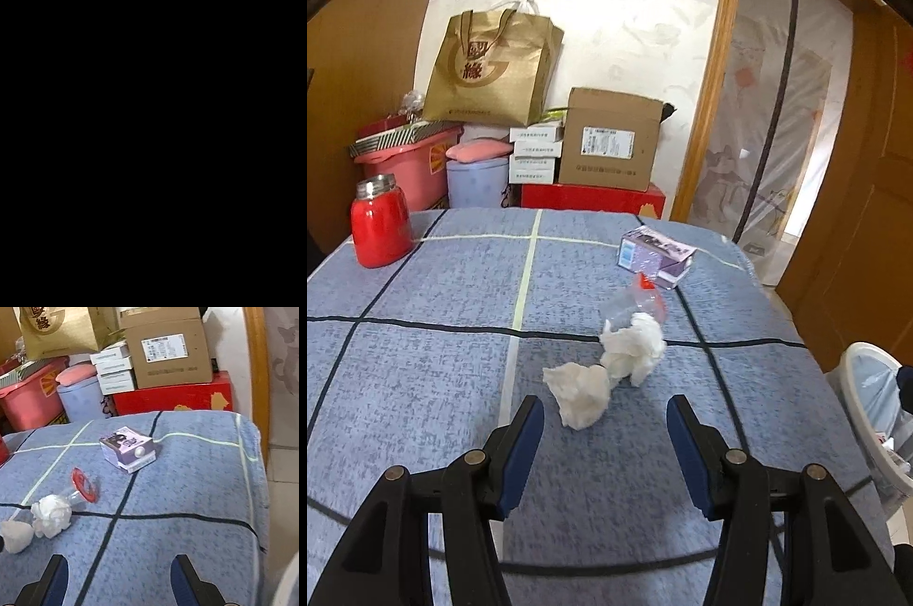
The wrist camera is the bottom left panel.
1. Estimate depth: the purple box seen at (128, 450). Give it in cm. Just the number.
33.2
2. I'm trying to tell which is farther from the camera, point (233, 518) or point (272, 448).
point (272, 448)
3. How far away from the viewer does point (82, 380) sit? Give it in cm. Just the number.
85.4
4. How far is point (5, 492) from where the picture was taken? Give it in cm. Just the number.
37.4
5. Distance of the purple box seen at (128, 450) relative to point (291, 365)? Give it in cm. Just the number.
105.6
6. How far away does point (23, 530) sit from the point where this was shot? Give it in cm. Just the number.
25.6
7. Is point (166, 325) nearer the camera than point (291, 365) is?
Yes
